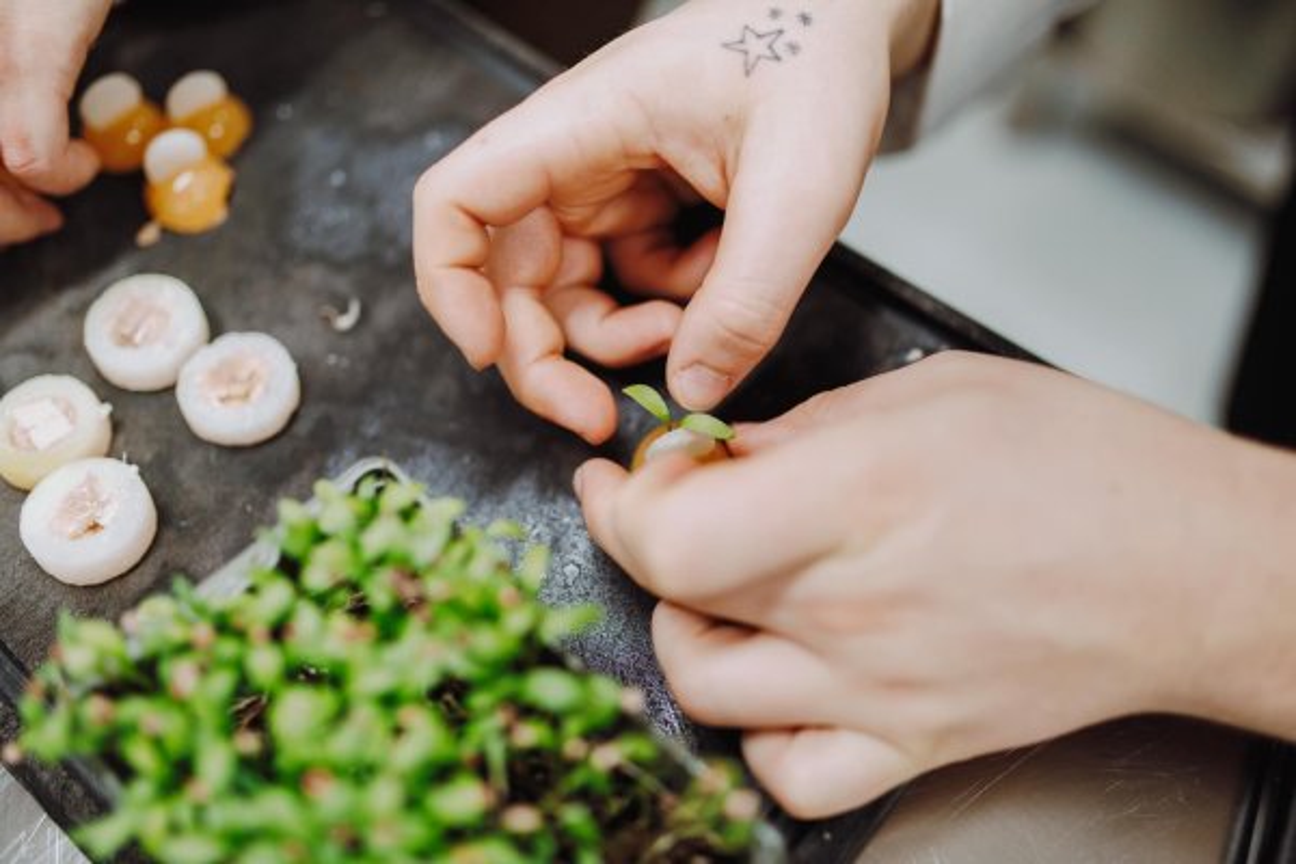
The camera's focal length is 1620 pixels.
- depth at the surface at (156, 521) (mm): 385
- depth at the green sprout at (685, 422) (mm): 348
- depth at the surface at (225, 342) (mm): 403
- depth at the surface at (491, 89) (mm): 462
